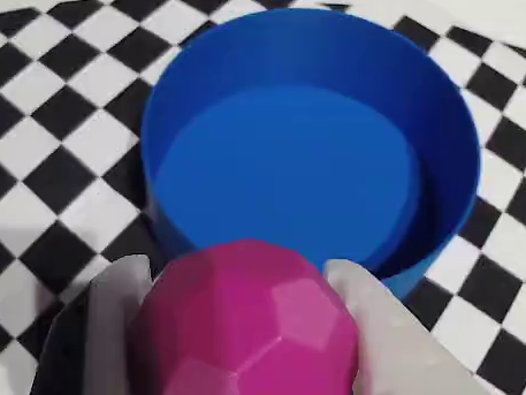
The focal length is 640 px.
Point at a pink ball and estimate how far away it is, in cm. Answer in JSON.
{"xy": [243, 336], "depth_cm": 8.0}
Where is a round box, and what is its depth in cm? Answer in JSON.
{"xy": [304, 130], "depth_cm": 22.8}
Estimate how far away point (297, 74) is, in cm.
23.2
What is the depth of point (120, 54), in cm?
23.8
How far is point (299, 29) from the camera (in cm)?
21.1
